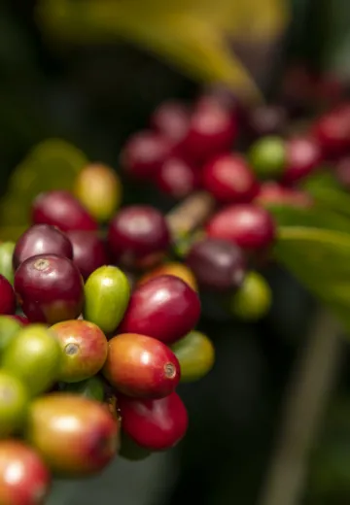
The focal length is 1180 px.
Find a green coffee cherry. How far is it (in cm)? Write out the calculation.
Location: (106, 297)
Edge pixels: (102, 330), (110, 266)
Size in the image = √((110 - 102)² + (330 - 266)²) = 64 px
Real size ≈ 1.3 cm
Distance = focal length × real size / size in the image = 1180 × 1.3 / 64 = 24.0 cm
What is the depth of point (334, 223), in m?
0.30
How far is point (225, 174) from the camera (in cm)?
33.2
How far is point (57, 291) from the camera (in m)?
0.23
